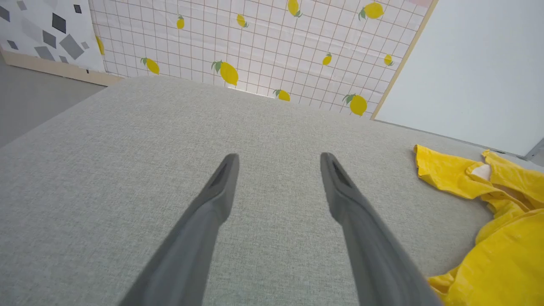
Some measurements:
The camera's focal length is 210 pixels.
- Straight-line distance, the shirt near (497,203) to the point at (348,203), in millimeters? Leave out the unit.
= 334
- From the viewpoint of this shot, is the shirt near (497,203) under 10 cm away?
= no
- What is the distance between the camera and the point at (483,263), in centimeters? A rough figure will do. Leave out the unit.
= 18
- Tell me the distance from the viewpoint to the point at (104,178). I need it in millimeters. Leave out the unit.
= 206
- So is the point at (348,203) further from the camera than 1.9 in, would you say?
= yes
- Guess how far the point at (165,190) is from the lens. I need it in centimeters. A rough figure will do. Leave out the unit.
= 21
